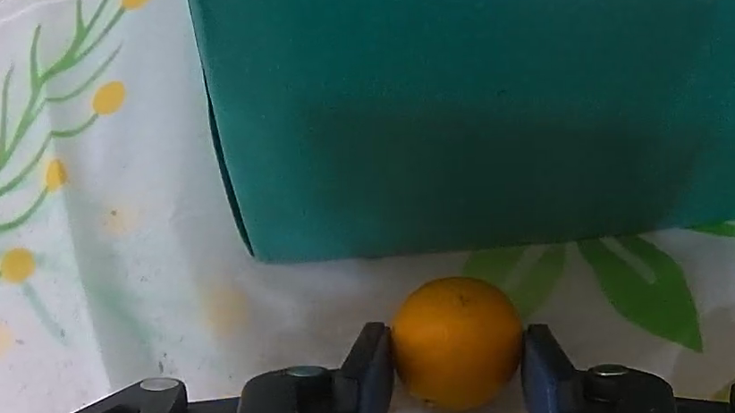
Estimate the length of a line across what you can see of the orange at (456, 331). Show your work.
Actual size ~ 3.0 cm
Endpoints: (456, 276), (456, 412)
Apparent size = 412 - 276 = 136 px
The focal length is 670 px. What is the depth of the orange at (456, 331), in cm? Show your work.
Distance = focal length * actual size / apparent size = 670 * 3.0 / 136 = 14.8 cm
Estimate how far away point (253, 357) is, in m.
0.16
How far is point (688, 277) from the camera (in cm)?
19.5
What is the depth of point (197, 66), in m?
0.20
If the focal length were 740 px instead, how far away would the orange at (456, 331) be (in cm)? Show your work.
Distance = focal length * actual size / apparent size = 740 * 3.0 / 136 = 16.3 cm
